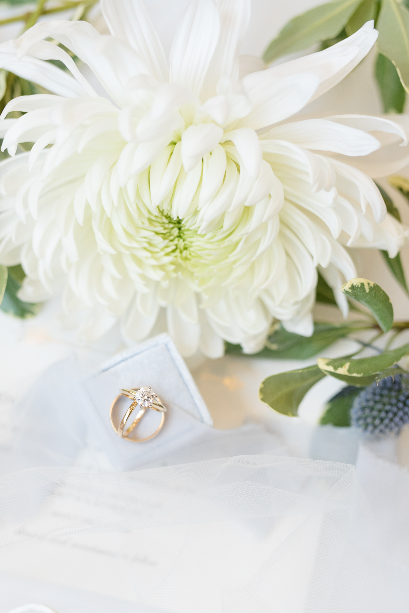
Query: The variegated green leaf near (289, 388) — how wide is it in reality, in cm? Tell me briefly.
Result: The physical width of the variegated green leaf near (289, 388) comes out to 1.6cm.
Query: The pair of gold ring near (143, 404) — how wide is it in reality, in cm? Tell me briefly.
Result: The physical width of the pair of gold ring near (143, 404) comes out to 2.1cm.
Query: The light blue velvet ring box near (164, 384) — how wide is it in reality, in cm? Tell me briefly.
Result: The physical width of the light blue velvet ring box near (164, 384) comes out to 5.0cm.
